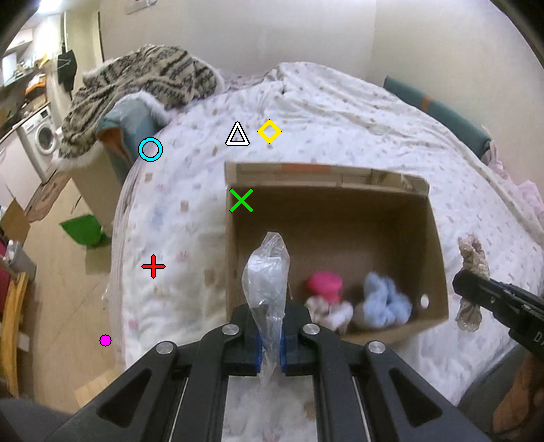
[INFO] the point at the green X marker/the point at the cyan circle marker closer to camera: the point at the green X marker
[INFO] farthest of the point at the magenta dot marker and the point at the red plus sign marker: the point at the magenta dot marker
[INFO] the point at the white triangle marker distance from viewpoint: 65.5 centimeters
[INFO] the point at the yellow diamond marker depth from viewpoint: 69.1 centimeters
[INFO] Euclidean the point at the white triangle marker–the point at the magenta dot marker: 98.8 centimeters
